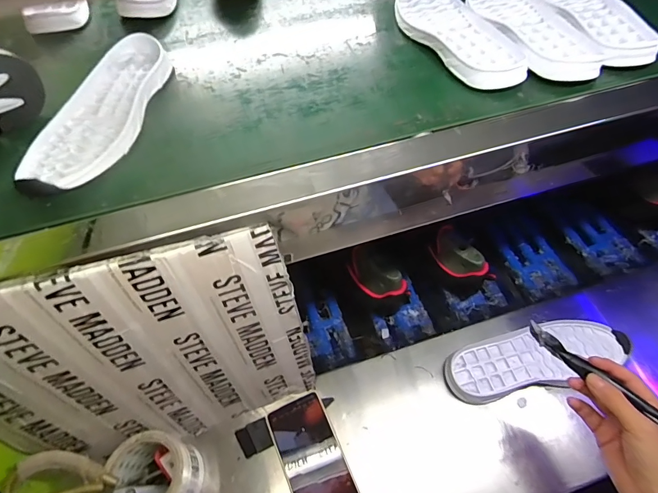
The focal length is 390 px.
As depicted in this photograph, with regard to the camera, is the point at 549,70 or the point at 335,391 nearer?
the point at 549,70

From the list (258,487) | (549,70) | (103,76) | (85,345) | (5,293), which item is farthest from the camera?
(258,487)

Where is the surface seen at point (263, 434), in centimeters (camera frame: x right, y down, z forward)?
(-8.8, 25.6, 53.7)

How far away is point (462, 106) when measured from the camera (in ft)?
1.380

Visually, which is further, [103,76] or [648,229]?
[648,229]

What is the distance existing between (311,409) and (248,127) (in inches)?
15.08

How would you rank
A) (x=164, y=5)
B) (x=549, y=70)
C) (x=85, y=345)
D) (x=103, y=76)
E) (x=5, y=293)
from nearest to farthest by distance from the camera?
1. (x=5, y=293)
2. (x=85, y=345)
3. (x=549, y=70)
4. (x=103, y=76)
5. (x=164, y=5)

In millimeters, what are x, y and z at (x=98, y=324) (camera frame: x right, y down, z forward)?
(-210, 71, 366)

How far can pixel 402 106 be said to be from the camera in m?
0.426

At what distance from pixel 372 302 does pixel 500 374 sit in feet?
0.749

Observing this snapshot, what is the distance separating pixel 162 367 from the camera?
17.23 inches

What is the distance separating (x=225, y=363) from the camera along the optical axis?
46.8 cm

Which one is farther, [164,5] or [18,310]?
[164,5]

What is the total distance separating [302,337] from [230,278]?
145 millimetres

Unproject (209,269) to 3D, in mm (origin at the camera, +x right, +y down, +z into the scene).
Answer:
(-107, 21, 358)

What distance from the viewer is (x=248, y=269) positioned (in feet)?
1.223

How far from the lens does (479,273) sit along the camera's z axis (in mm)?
643

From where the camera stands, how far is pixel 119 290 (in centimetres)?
34.7

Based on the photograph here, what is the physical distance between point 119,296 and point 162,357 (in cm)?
10.5

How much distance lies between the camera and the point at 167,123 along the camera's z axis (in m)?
0.437

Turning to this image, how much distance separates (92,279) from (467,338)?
51.0 centimetres

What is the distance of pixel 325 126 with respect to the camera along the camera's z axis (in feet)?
1.352

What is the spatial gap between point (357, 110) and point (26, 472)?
525 millimetres
